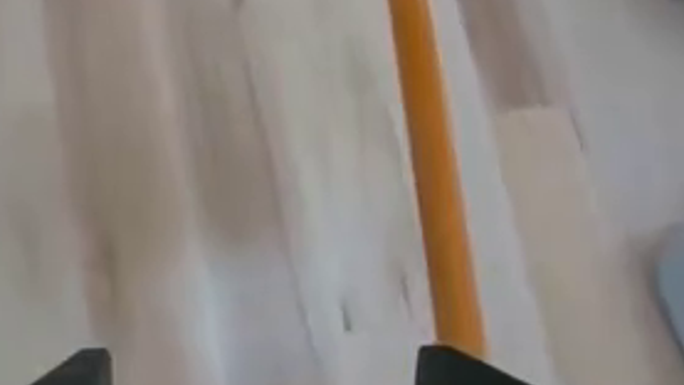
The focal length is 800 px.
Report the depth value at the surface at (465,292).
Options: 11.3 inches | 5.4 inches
5.4 inches
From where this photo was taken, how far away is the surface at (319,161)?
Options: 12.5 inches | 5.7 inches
12.5 inches
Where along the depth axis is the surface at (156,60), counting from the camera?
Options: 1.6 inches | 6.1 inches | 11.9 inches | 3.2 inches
11.9 inches
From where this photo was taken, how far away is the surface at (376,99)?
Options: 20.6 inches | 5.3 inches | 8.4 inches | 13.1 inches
13.1 inches
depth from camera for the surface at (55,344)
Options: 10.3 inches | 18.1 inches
10.3 inches
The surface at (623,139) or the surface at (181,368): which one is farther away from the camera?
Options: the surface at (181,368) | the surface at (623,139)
the surface at (623,139)
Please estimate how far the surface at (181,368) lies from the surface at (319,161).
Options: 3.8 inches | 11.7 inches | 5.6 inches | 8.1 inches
3.8 inches
